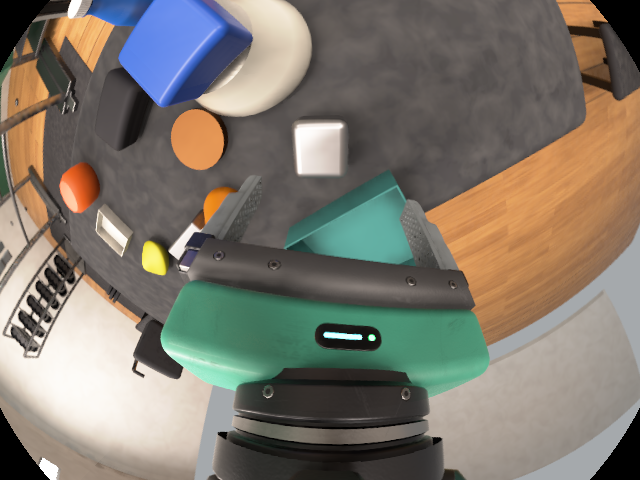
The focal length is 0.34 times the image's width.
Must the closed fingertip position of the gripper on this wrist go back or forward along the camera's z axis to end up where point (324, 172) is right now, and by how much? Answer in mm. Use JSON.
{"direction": "forward", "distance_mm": 104}

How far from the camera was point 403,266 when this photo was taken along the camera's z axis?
0.081 metres

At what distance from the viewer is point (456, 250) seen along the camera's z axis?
1.452 metres

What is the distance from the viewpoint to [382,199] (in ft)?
1.104

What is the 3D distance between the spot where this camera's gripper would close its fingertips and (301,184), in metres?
0.184

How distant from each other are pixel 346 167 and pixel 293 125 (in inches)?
3.33

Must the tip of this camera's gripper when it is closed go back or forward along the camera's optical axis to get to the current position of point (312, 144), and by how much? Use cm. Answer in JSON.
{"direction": "forward", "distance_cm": 8.1}

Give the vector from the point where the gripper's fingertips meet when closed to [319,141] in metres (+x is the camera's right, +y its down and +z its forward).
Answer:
(-0.012, -0.084, 0.078)

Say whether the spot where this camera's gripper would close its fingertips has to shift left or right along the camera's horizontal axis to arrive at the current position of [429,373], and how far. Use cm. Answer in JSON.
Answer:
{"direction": "right", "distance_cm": 2.0}

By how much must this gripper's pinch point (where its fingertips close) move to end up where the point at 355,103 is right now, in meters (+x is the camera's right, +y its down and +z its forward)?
(0.036, -0.148, 0.085)

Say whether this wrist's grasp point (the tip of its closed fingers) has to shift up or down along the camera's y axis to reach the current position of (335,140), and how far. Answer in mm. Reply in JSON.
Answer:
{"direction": "up", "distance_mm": 85}

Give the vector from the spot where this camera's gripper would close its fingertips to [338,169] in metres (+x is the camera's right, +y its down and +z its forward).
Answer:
(0.012, -0.056, 0.101)

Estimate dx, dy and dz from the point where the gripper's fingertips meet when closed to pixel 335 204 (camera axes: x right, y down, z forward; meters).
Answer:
(0.013, -0.023, 0.174)

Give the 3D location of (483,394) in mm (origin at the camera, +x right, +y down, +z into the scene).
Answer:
(4116, 3889, 3379)

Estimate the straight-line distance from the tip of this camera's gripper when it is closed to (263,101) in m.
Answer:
0.162

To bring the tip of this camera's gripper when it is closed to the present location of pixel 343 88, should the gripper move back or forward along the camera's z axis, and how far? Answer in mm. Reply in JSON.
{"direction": "forward", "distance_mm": 73}

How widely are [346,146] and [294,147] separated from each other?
6.3 centimetres

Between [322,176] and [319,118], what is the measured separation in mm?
75

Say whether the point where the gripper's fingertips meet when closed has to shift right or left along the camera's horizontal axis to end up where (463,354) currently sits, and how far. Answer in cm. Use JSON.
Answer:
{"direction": "right", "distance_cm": 3.5}

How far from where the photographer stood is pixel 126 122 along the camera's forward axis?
0.204m
